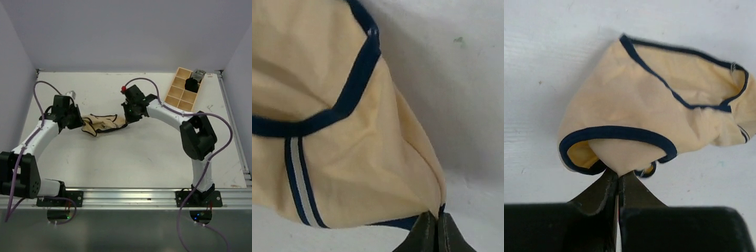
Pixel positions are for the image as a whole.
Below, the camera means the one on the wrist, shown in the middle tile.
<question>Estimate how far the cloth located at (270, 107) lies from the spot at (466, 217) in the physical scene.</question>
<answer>The distance is about 13.6 centimeters.</answer>
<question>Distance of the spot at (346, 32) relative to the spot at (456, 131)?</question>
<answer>Roughly 8.1 centimeters.</answer>
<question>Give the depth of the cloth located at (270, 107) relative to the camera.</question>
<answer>The depth is 21.8 centimeters.</answer>
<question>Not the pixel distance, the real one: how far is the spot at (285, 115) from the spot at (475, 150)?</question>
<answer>~11.6 centimeters</answer>
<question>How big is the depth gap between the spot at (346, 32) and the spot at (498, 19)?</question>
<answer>Around 3.0 centimeters deeper.</answer>
